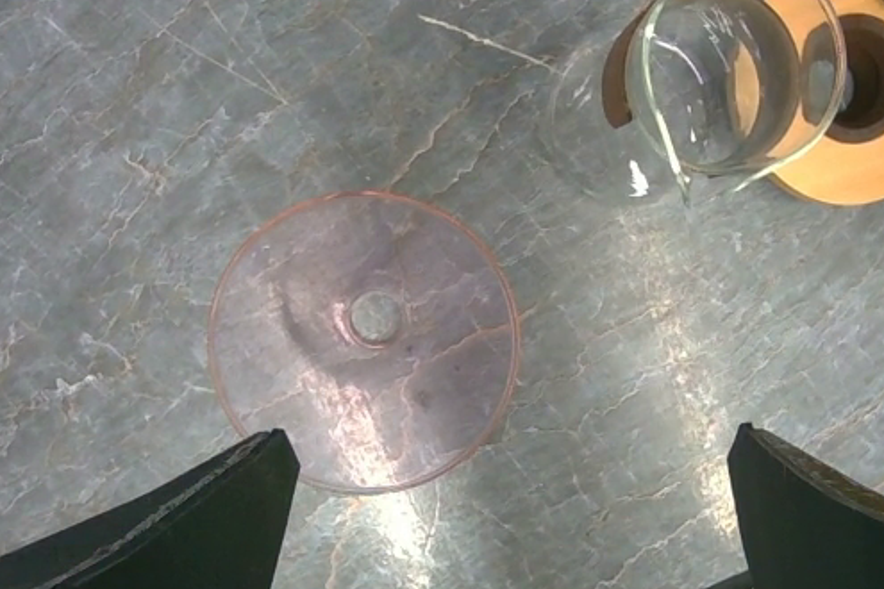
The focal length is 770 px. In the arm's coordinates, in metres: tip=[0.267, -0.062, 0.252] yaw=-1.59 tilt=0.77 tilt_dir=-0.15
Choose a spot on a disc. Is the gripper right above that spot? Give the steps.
Disc: at (363, 327)
Spot straight below the gripper: (452, 325)
Offset right in the picture ≈ -0.044 m
Offset up in the picture ≈ 0.000 m
Picture right, in the arm's axes = (cos(yaw), sin(yaw)) = (cos(-1.59), sin(-1.59)) = (-0.019, -1.000)
Picture up, in the arm's axes = (-sin(yaw), cos(yaw)) = (1.000, -0.019)
Move = offset right × picture right + offset up × picture up = -0.044 × (-0.019, -1.000) + 0.000 × (1.000, -0.019) = (0.001, 0.044) m
Goal = tip + move = (0.267, -0.062) + (0.001, 0.044) = (0.268, -0.018) m
Length of the move = √(0.001² + 0.044²) = 0.044 m
Lined up (within 0.02 m)? 0.044 ≥ 0.02, so no
